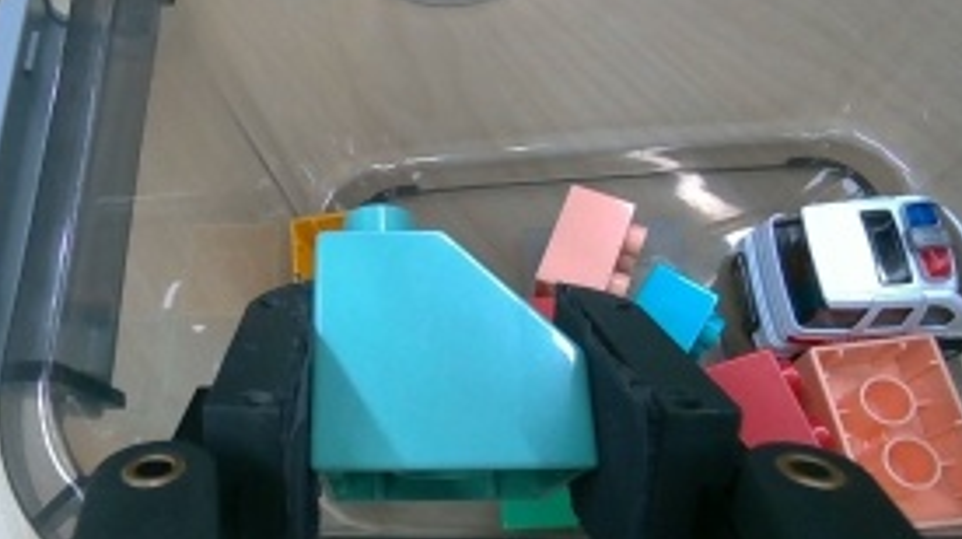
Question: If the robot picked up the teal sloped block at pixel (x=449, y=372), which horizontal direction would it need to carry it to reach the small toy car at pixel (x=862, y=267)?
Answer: Right

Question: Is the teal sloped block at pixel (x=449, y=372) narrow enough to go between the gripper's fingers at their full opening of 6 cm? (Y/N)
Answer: Y

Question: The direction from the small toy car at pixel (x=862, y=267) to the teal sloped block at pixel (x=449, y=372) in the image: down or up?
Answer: Down

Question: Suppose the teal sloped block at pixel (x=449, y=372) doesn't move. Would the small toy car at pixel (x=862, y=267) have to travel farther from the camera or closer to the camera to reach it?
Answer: Closer

